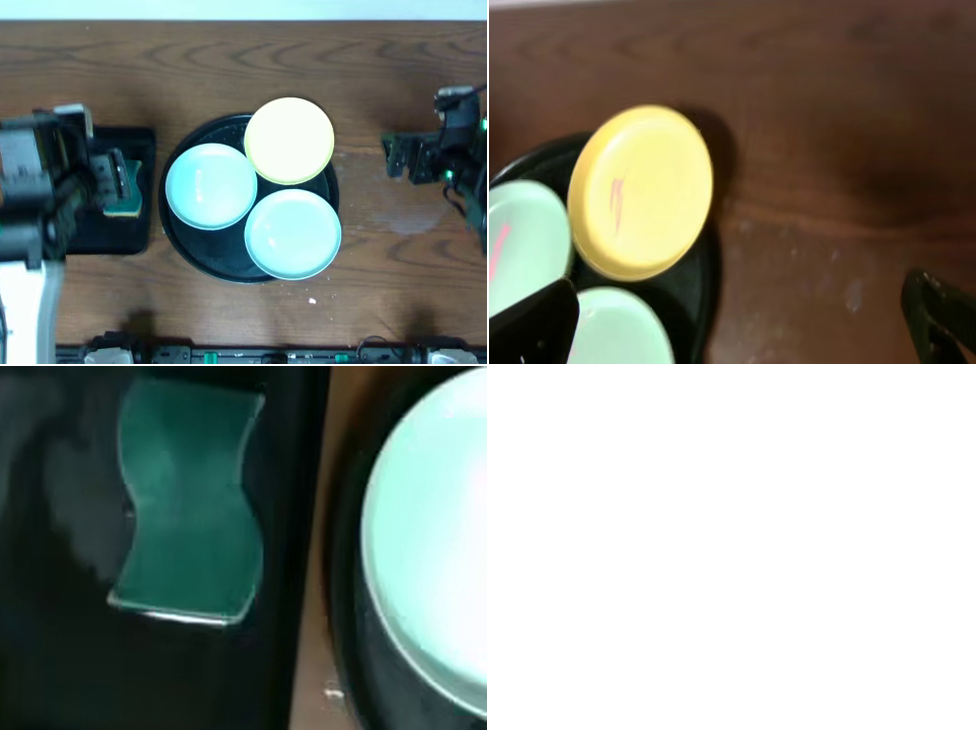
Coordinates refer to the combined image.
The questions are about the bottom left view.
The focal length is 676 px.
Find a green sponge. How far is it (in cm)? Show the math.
Position in the image: (189, 497)
Opposite edges: (183, 621), (197, 384)
Size in the image = √((197 − 183)² + (621 − 384)²) = 237 px
True size ≈ 11.8 cm
Depth = focal length × true size ÷ size in the image = 676 × 11.8 ÷ 237 = 33.7 cm
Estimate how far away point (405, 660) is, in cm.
34.9
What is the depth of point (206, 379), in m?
0.372
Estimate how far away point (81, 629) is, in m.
0.347
